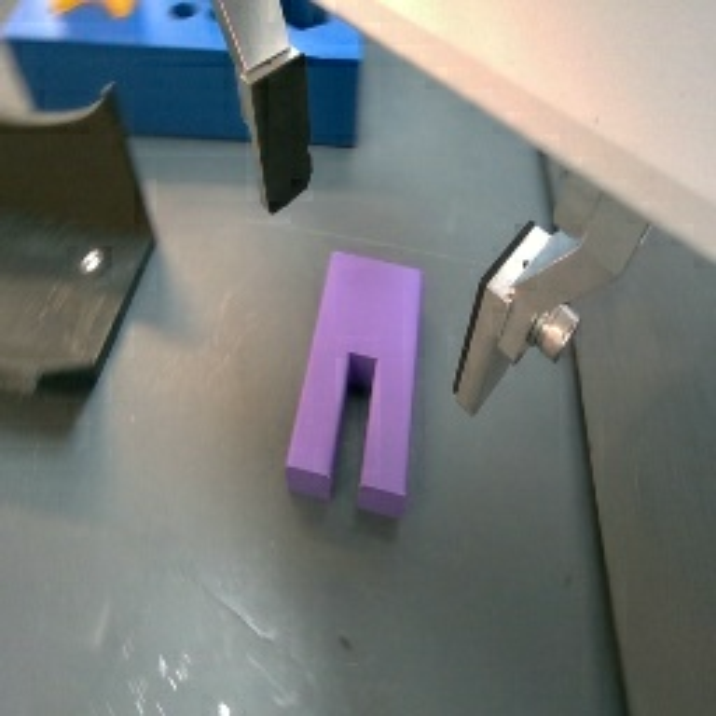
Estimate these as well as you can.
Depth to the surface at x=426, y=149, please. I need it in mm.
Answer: Looks like 325 mm.
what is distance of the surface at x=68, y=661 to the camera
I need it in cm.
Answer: Roughly 16.7 cm.
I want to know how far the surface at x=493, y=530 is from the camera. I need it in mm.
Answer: The camera is 199 mm from the surface at x=493, y=530.
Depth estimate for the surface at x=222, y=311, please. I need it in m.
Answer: Around 0.246 m.
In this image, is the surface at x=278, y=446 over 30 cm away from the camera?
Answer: No
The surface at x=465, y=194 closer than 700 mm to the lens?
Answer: Yes
